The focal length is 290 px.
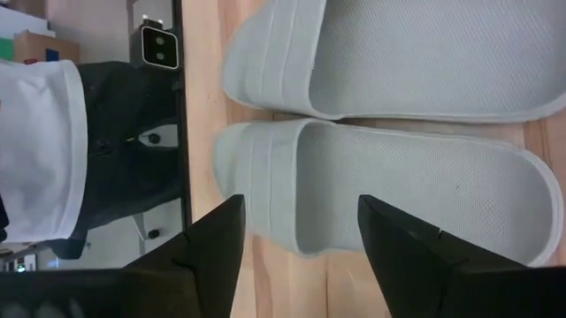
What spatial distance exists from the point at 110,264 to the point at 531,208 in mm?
2342

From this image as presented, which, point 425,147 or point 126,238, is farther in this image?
point 126,238

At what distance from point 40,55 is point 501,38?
2.871 metres

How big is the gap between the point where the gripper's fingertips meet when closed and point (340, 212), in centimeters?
12.4

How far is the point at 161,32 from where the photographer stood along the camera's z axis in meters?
0.332

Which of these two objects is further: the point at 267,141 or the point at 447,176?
the point at 267,141

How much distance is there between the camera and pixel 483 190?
17.0 cm

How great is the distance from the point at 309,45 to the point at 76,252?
165.1 centimetres

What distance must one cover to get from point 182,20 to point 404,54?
282 millimetres

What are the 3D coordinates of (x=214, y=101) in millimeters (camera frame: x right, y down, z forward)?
(-75, -62, 324)

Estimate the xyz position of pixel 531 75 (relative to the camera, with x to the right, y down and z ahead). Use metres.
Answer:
(0.133, -0.043, 0.151)

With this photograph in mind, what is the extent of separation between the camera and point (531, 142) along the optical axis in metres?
0.167

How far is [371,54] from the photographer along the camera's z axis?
20.1 centimetres

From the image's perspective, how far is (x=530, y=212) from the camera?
154mm

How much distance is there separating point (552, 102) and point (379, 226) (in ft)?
0.423

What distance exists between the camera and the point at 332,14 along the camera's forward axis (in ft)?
0.665

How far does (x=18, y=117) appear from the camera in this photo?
0.452 meters

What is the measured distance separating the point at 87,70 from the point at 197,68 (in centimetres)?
30.4

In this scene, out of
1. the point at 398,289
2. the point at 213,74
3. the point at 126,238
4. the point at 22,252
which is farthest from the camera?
the point at 22,252

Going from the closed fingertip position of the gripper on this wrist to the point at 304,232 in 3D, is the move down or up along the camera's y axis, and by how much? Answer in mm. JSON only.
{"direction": "down", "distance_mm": 38}

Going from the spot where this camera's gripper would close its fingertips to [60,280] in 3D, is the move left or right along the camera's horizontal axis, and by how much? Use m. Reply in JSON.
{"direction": "left", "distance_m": 0.036}

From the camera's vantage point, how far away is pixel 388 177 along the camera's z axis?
7.98 inches

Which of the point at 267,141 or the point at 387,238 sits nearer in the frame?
the point at 387,238

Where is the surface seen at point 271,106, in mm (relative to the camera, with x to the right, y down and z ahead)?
(-8, -39, 226)

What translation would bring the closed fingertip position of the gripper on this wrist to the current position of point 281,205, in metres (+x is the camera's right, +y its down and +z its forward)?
(-0.010, 0.016, 0.094)

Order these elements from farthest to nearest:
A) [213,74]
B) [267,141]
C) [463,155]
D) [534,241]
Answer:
[213,74], [267,141], [463,155], [534,241]

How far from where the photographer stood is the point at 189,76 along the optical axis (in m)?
0.348
